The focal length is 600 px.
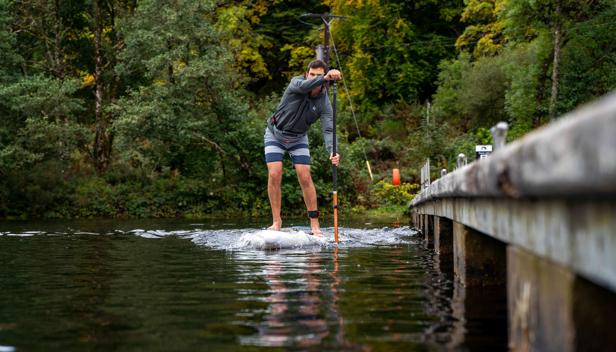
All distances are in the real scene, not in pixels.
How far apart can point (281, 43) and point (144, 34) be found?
1281cm

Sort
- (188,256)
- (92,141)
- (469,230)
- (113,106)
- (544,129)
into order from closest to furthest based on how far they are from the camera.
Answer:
(544,129) < (469,230) < (188,256) < (113,106) < (92,141)

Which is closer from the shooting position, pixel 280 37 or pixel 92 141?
pixel 92 141

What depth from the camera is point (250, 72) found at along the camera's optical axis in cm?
3250

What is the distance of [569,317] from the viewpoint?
1758 mm

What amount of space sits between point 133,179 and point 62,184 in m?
2.84

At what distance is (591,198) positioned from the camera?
4.68ft

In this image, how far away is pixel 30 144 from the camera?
19734mm

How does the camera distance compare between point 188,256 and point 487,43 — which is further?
point 487,43

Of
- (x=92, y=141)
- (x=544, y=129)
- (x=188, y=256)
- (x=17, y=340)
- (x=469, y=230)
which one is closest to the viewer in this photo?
(x=544, y=129)

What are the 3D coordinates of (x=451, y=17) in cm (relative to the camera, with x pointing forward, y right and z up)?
(3000, 719, 792)

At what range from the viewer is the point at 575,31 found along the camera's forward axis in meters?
21.1

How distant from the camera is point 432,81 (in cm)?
3108

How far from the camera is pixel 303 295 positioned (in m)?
3.54

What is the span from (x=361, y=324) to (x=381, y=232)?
22.8ft

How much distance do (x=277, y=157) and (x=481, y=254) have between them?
424cm

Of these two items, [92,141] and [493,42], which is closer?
[92,141]

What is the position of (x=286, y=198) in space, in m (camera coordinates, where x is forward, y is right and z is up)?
(20.28, -0.74, -0.77)

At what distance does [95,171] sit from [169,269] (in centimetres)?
1979

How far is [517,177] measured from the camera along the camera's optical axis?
177 cm

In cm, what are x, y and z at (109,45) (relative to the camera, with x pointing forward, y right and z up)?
(2423, -803, 529)

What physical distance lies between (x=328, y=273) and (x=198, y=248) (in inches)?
118

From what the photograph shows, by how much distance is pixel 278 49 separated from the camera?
3197 centimetres
